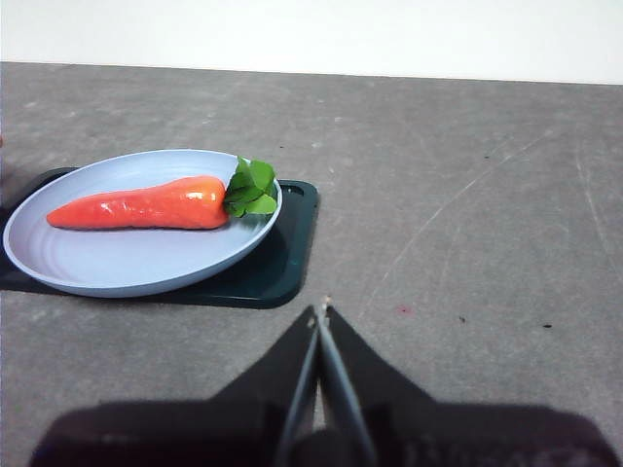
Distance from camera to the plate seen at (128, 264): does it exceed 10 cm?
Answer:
Yes.
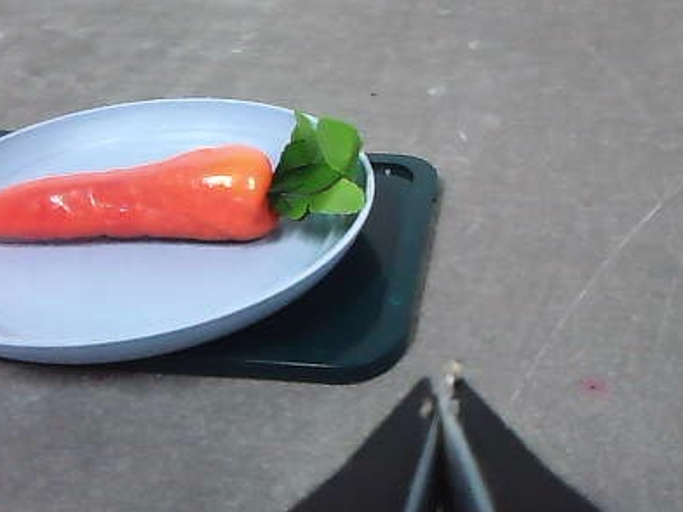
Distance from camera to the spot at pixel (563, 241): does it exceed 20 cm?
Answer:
Yes.
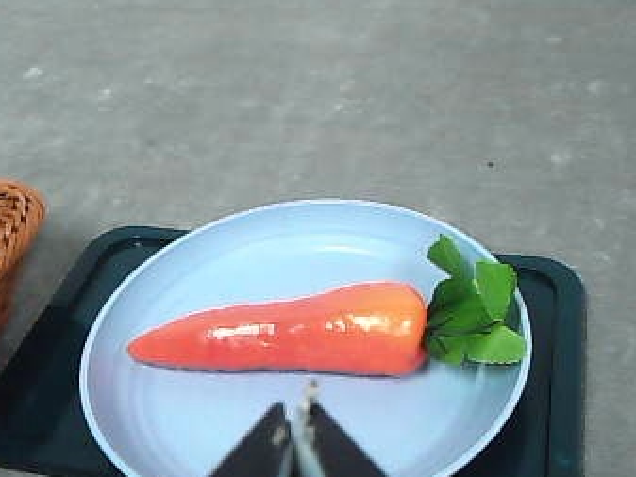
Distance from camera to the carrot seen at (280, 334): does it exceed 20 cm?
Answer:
Yes.
